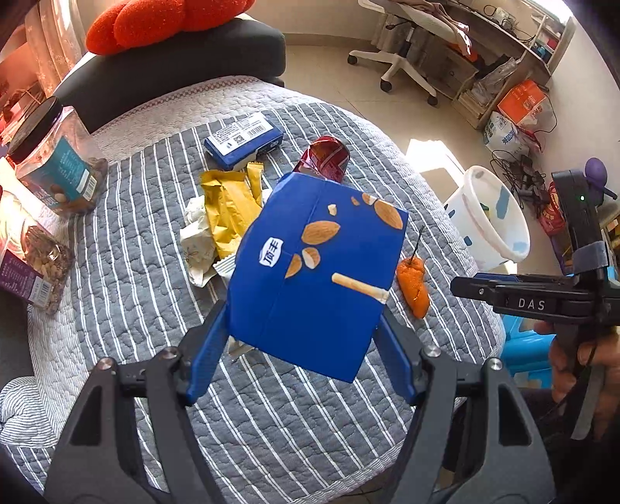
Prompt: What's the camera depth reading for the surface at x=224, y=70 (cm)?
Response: 36.5 centimetres.

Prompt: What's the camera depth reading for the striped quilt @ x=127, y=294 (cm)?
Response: 20.7 centimetres.

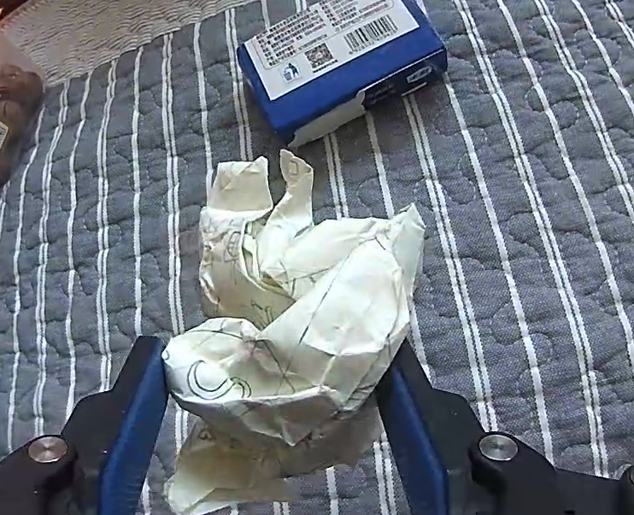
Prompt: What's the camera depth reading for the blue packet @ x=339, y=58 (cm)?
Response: 23.5 centimetres.

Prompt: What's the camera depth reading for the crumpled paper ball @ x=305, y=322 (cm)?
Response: 10.3 centimetres.

